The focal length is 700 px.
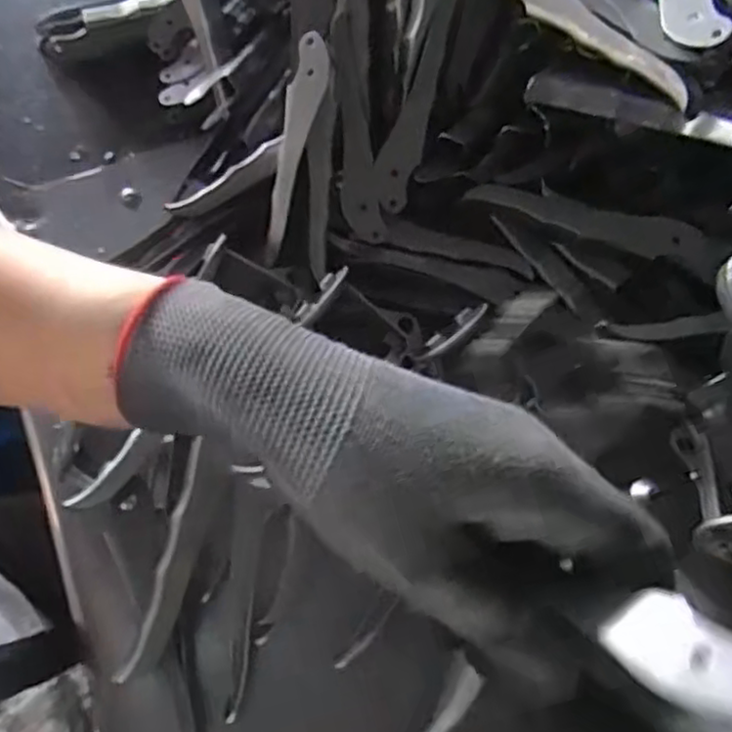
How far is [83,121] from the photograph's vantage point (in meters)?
0.429

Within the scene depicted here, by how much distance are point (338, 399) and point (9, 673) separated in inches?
8.62

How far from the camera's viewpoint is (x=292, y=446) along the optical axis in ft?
0.632

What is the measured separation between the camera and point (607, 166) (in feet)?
1.241

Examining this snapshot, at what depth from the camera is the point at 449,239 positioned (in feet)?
1.286

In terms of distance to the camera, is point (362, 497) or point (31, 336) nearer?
point (362, 497)

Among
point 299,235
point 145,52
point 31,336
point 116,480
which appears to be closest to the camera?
point 31,336

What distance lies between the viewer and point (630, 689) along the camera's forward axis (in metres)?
0.209

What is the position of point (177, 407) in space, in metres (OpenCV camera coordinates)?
(-0.058, 0.012, 0.208)

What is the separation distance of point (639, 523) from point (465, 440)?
5.3 cm

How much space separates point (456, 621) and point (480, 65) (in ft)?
0.989

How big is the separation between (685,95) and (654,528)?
207mm

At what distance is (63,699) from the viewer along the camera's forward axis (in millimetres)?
346

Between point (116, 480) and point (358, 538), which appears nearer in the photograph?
point (358, 538)

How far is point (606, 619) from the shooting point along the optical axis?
19.7 cm

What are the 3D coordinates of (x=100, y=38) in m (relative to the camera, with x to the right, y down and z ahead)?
(-0.179, -0.221, 0.435)

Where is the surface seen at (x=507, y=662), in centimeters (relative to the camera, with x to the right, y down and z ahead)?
(3.7, 7.9, 20.3)

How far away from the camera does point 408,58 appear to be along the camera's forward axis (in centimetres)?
37.7

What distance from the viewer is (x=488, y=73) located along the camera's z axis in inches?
15.17

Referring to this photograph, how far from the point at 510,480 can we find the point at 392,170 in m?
0.232

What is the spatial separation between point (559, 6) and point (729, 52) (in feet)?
0.266

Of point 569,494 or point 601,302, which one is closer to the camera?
point 569,494

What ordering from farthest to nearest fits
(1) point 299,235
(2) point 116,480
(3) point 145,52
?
(3) point 145,52 → (1) point 299,235 → (2) point 116,480
